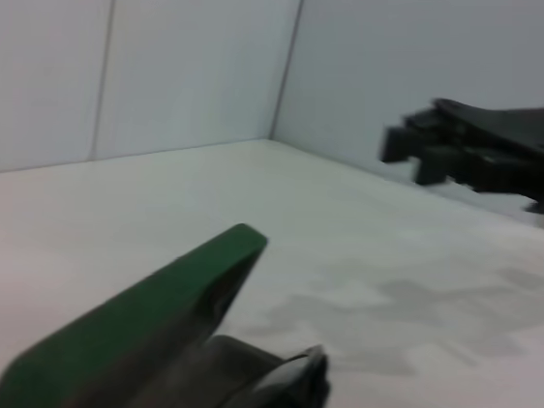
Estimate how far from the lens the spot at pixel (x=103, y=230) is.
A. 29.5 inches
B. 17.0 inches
B. 17.0 inches
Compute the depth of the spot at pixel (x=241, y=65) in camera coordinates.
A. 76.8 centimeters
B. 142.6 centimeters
A. 76.8 centimeters
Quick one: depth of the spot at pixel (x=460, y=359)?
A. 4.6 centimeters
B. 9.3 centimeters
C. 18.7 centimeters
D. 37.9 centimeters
D. 37.9 centimeters
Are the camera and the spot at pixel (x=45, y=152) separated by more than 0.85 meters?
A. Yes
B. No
B. No
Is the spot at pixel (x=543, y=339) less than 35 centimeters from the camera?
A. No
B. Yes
A. No
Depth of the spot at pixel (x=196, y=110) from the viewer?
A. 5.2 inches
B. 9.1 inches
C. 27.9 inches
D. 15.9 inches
C. 27.9 inches
